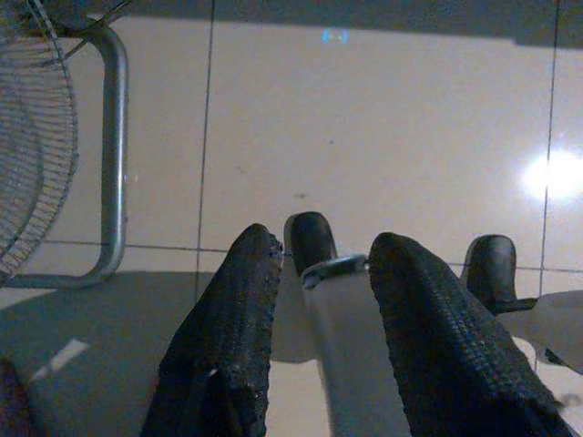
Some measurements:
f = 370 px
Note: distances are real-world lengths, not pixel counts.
Straight-line distance, the spot at pixel <15, 56> to the spot at pixel <499, 237>: 80cm.
The distance from the camera to the spot at pixel <533, 185> is 62cm.
The camera's distance to the spot at pixel <260, 31> comes out to 61cm.
From the spot at pixel <533, 185> to the spot at pixel <343, 188> it is 32cm.
